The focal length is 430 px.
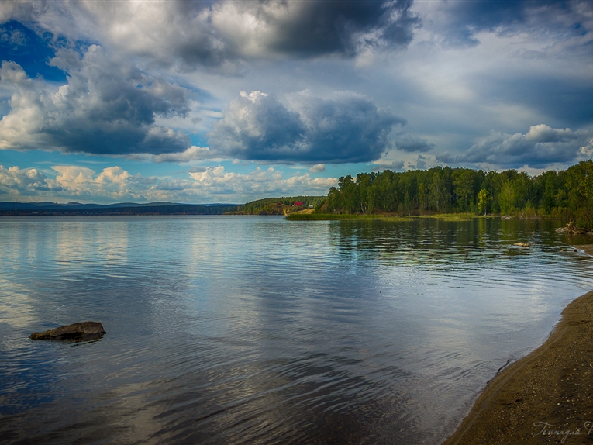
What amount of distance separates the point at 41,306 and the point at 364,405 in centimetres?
2059

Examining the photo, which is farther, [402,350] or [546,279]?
[546,279]

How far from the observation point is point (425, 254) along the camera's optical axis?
5155cm

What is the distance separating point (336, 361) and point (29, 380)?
1002 centimetres

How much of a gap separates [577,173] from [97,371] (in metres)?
54.9

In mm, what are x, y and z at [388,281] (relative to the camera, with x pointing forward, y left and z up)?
(32276, -6831, -4422)

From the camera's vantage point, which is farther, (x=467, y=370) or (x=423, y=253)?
(x=423, y=253)

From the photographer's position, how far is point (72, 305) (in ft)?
79.2

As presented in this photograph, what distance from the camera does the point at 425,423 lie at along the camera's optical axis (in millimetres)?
10565

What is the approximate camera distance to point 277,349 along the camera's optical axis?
53.8 ft

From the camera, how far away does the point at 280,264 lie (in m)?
43.1

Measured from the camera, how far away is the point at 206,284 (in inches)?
1248

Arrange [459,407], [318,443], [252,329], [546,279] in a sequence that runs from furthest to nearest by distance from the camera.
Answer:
[546,279] → [252,329] → [459,407] → [318,443]

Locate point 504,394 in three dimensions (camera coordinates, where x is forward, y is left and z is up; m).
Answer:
(11.84, -5.59, -4.66)

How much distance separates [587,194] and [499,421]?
33.9 metres

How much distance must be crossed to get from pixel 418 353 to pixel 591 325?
8.21m

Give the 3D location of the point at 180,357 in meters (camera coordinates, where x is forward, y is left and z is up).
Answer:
(15.40, 4.22, -4.91)

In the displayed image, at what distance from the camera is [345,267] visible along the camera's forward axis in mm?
40388

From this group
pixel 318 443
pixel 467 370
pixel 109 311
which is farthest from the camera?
pixel 109 311

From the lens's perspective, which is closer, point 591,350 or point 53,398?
point 53,398

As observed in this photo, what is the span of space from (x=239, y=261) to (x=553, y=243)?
163 feet

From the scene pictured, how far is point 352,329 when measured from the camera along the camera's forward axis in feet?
63.2

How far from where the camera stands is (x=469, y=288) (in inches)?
1156
